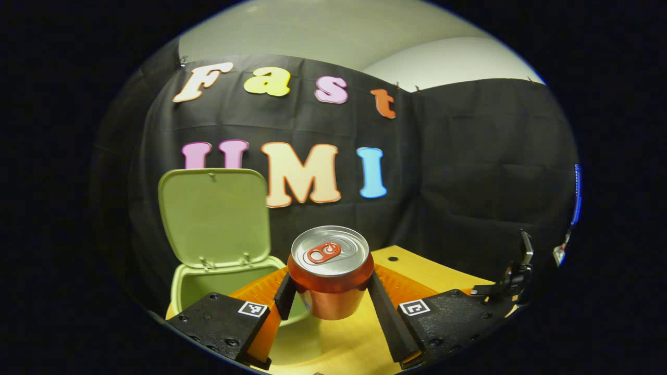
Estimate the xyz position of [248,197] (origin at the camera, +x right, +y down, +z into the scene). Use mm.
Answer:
(-132, 10, 242)

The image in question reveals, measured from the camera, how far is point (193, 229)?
196 mm

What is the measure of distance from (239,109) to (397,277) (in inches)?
31.28

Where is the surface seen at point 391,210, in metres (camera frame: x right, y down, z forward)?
(0.344, 0.123, 0.912)

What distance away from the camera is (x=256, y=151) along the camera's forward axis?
60.5cm

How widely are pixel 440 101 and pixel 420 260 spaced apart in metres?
1.102

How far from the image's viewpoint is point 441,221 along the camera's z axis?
837mm

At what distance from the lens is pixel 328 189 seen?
29.23 inches

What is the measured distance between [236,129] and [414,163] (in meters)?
1.006

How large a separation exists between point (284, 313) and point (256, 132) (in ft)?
2.293

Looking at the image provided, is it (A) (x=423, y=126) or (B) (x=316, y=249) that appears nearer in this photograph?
(B) (x=316, y=249)

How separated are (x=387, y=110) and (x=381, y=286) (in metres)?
1.086

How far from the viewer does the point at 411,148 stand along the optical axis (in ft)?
3.112

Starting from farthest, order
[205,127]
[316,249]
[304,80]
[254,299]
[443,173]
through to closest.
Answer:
[443,173] → [304,80] → [205,127] → [316,249] → [254,299]

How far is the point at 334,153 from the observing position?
750mm

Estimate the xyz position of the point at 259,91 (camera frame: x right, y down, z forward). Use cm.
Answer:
(-33.3, -52.3, 59.0)

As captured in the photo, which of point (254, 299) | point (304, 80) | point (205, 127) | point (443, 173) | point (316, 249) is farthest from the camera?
point (443, 173)

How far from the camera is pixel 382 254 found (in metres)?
0.854

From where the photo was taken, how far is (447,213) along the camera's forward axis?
80.4cm

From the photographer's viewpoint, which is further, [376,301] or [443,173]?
[443,173]

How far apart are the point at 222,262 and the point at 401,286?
0.988ft

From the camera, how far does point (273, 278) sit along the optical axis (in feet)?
0.323

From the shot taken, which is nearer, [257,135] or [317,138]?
[257,135]
